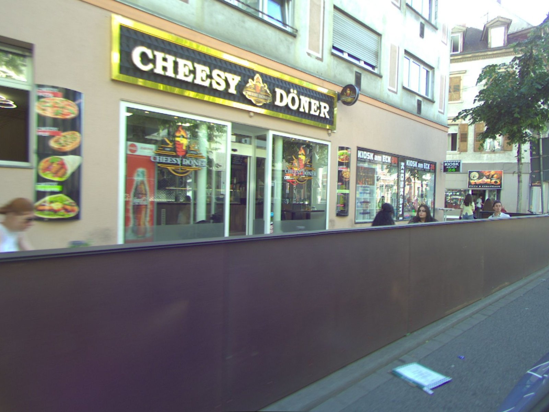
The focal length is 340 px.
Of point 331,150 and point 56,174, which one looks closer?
point 56,174

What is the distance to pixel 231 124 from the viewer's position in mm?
7922

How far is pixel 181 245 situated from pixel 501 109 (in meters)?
10.2

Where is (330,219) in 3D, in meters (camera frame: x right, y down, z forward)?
(1.58, 0.36, 9.76)

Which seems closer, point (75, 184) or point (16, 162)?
point (16, 162)

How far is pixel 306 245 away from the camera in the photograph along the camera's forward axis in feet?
29.9

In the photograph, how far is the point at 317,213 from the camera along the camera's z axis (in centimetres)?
1002

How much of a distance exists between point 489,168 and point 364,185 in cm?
1951

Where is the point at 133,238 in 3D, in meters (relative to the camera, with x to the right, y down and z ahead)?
(-2.51, 0.55, 6.02)

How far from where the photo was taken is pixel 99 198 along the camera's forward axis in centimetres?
561

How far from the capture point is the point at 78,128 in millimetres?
5264

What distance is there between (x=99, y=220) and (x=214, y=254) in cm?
242

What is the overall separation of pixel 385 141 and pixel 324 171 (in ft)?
10.0

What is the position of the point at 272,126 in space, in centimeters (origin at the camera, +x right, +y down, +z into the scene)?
(-6, -182, 812)

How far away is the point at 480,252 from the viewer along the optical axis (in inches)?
213

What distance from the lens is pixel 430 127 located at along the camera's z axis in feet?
45.0

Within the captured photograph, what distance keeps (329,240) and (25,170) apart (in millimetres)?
7279

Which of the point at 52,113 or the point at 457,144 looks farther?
the point at 457,144

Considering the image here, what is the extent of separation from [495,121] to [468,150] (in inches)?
682

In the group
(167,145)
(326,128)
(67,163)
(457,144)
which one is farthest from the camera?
(457,144)

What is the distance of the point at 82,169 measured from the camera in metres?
5.38

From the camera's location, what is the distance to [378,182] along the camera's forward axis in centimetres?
1153

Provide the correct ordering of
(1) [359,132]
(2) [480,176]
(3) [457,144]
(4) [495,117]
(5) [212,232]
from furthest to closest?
(3) [457,144] → (2) [480,176] → (4) [495,117] → (1) [359,132] → (5) [212,232]
